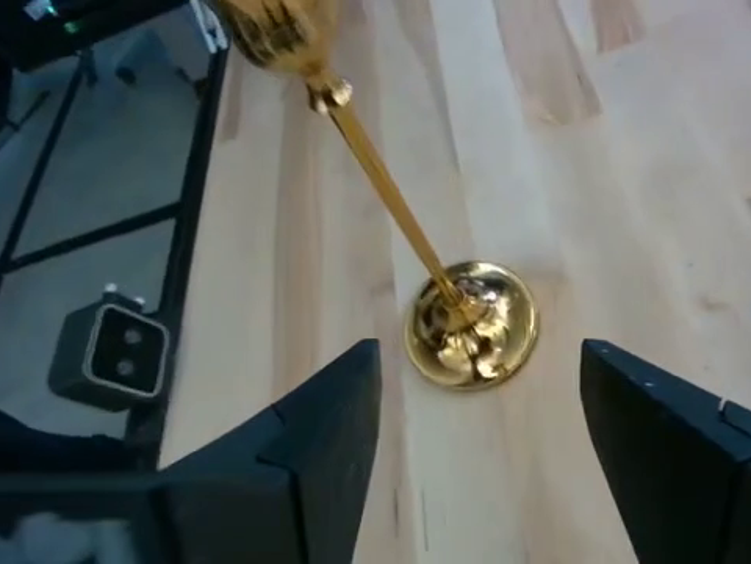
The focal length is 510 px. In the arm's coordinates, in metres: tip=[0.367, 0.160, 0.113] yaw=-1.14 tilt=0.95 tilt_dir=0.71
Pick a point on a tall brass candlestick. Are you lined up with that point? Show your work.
Tall brass candlestick: at (471, 323)
Going straight down, the gripper lands at: (576, 467)
Error right in the image ≈ -0.037 m
Error up in the image ≈ 0.063 m
Image right, in the arm's axes = (cos(yaw), sin(yaw)) = (cos(-1.14), sin(-1.14)) = (0.418, -0.909)
Image up, in the arm's axes = (-sin(yaw), cos(yaw)) = (0.909, 0.418)
Move = error right · image right + error up · image up = -0.037 · (0.418, -0.909) + 0.063 · (0.909, 0.418) = (0.042, 0.060) m
New position = tip + move = (0.367, 0.160) + (0.042, 0.060) = (0.409, 0.220) m
Distance to move = √(0.042² + 0.060²) = 0.073 m
Lined up (within 0.02 m)? 0.073 ≥ 0.02, so no
